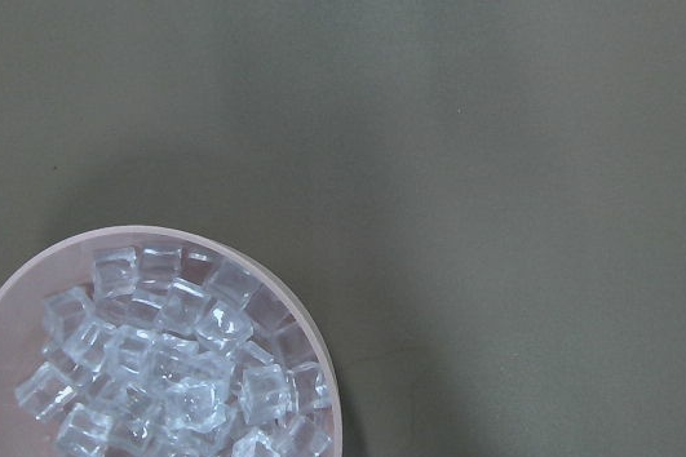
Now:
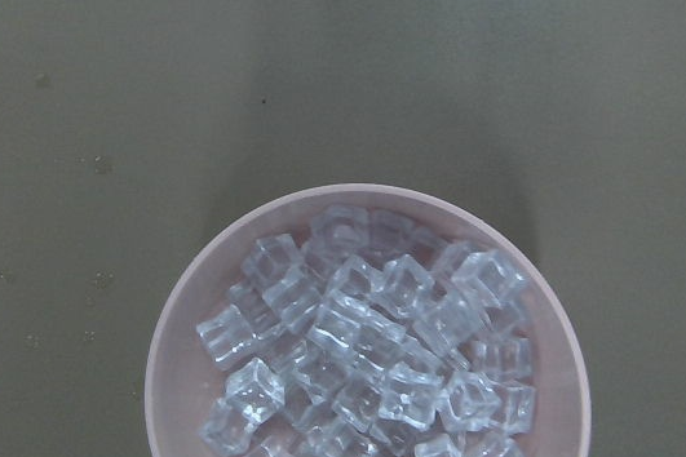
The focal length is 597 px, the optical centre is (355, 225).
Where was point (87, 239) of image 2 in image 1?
out of view
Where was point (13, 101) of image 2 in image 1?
out of view
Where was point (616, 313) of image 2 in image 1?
[409, 274]
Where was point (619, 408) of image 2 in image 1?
[435, 359]
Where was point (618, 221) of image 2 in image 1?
[387, 191]
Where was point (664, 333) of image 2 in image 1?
[456, 281]
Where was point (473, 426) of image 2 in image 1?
[278, 413]
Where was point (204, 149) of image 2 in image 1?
[16, 224]
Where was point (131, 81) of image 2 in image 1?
out of view
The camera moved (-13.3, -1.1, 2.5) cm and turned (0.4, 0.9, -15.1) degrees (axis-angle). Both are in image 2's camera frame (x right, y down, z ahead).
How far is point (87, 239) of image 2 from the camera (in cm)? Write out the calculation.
In image 1: out of view, so can't triangulate
Estimated depth ≈ 38.4 cm
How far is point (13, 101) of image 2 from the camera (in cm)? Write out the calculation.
In image 1: out of view, so can't triangulate
Estimated depth ≈ 38.8 cm
